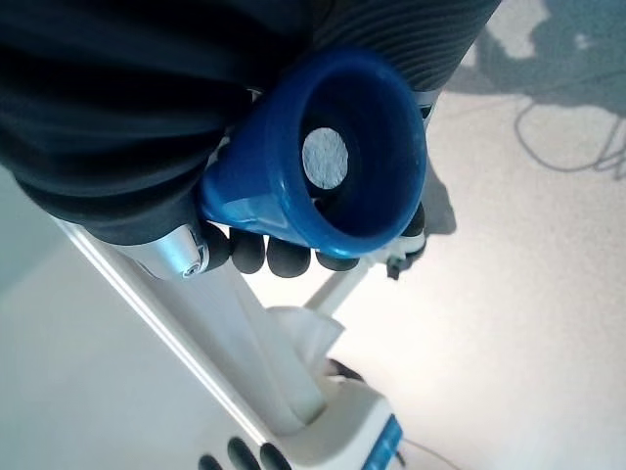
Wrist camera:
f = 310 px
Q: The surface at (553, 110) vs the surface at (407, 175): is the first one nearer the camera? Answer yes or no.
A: no
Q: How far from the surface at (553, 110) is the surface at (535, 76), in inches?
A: 2.1
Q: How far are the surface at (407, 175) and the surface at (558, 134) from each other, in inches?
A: 21.2
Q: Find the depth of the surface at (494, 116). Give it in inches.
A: 18.5
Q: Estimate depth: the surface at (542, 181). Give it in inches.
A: 18.9
